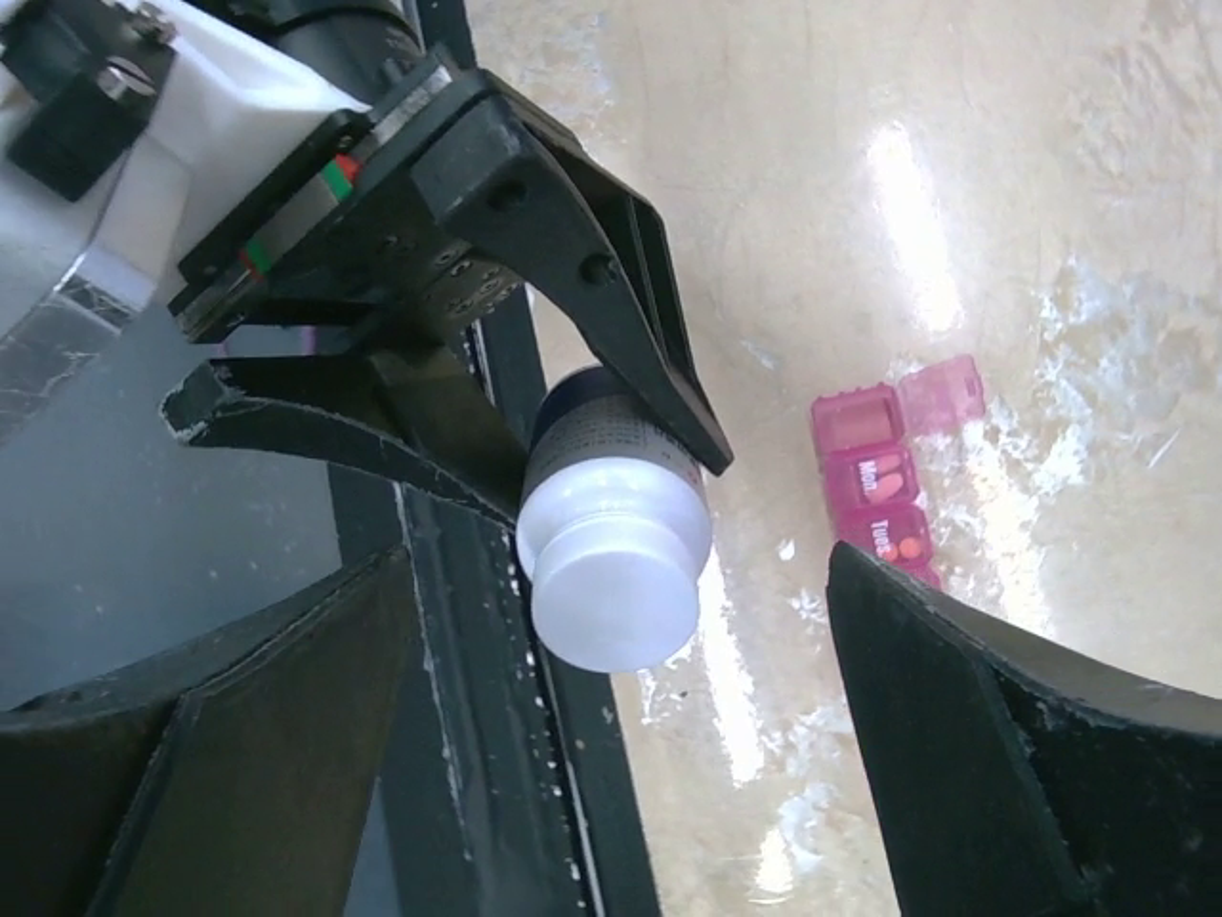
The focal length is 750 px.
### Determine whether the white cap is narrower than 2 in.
yes

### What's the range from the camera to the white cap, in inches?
about 7 in

